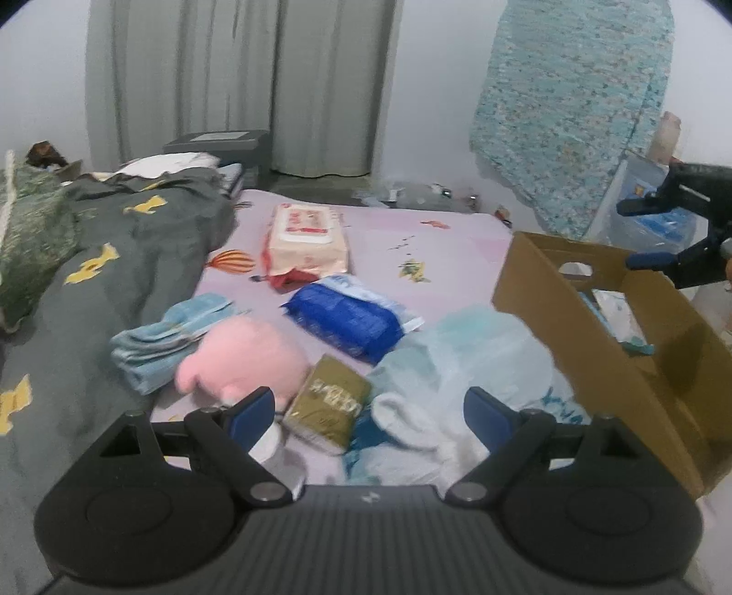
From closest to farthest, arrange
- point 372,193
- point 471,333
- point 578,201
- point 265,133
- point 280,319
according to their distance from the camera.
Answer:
point 471,333, point 280,319, point 578,201, point 265,133, point 372,193

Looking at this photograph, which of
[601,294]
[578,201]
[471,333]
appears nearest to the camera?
[471,333]

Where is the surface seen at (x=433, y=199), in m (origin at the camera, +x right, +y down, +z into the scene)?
(0.359, -0.623, 1.838)

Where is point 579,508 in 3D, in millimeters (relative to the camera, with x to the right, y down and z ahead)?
(40, 37, 47)

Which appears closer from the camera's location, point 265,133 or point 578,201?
point 578,201

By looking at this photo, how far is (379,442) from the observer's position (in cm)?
23.6

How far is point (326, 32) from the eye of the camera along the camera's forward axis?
1.660 m

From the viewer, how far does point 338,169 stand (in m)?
2.312

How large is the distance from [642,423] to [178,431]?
1.010 ft

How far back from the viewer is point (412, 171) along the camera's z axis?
2103 millimetres

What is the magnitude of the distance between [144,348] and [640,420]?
41.3cm

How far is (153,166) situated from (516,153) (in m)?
1.594

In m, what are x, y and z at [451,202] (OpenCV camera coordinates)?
(0.462, -0.613, 1.834)

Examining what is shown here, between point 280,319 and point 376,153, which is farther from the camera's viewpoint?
point 376,153

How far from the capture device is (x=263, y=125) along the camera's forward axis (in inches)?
80.48

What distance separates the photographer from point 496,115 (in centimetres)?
160.4

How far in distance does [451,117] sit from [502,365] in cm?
209.1

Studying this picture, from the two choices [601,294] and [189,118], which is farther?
[189,118]

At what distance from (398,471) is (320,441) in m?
0.076

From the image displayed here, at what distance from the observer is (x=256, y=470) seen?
67 millimetres

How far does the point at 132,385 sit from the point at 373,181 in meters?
2.227

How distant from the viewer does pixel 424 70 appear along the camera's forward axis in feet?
5.480

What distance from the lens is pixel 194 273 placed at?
1.295 ft
